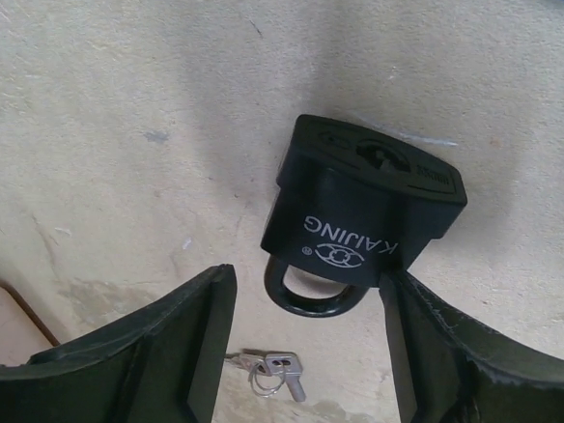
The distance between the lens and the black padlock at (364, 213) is 124 mm.
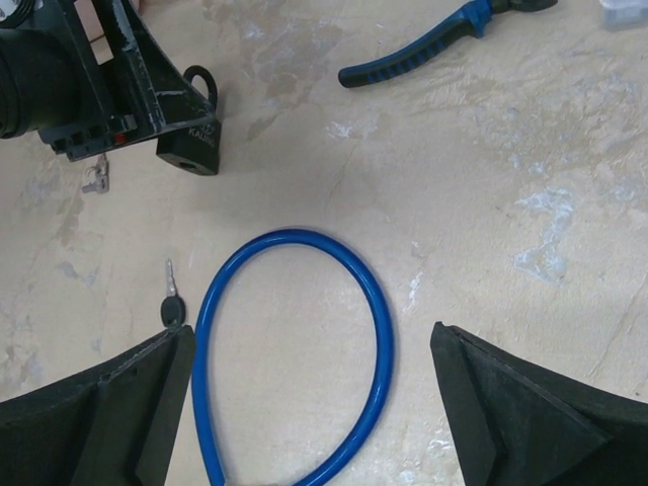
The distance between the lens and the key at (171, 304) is 399 mm.
